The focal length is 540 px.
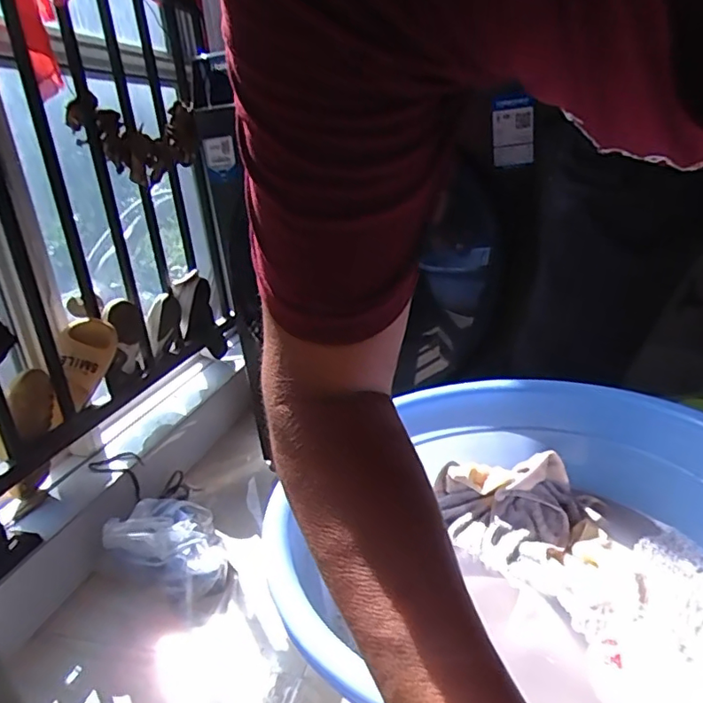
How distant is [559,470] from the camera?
0.56 meters

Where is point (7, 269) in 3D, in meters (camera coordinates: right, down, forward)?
(-0.638, -0.151, 1.006)

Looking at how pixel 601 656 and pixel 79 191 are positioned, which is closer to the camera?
pixel 601 656

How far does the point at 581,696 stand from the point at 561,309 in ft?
1.22

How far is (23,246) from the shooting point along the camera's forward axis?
959mm

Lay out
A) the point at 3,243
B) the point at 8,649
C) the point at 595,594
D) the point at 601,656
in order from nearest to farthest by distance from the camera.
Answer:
the point at 601,656 → the point at 595,594 → the point at 8,649 → the point at 3,243

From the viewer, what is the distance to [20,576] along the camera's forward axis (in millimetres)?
874

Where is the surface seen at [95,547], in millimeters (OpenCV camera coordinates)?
(-475, 363, 1005)

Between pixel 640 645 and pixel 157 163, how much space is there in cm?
122.1

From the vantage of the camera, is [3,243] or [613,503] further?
[3,243]

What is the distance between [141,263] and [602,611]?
144.0 cm

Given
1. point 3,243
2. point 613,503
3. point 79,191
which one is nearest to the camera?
point 613,503

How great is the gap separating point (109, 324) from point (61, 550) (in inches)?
16.94

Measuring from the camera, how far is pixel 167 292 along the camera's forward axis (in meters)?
1.30

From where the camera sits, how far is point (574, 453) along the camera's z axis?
1.945ft

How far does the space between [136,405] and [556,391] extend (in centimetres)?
108.5

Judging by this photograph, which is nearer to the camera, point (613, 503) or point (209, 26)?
point (613, 503)

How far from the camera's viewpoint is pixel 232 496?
154.8 cm

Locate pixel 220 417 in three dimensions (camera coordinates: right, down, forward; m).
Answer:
(-0.354, 0.179, 1.463)

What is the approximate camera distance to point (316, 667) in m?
0.78

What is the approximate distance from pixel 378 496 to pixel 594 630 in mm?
283

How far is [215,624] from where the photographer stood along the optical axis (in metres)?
0.90

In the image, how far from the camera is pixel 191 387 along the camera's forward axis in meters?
1.52
